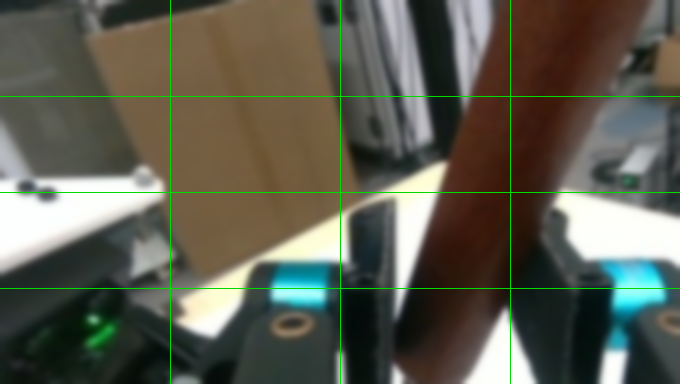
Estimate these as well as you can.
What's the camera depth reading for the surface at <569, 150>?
0.08 m.
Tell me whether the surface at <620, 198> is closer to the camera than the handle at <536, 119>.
No.
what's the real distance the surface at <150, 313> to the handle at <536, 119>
0.15 m.
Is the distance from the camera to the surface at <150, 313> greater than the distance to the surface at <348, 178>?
No.
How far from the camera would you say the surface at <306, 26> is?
1.97 m.
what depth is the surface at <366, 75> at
2.23 m.
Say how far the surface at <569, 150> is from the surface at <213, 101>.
1.91 m.
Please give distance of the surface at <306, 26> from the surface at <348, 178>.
0.63 m.
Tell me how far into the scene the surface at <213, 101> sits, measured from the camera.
1.89 m.
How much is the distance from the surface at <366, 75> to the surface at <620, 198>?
1.16 m.
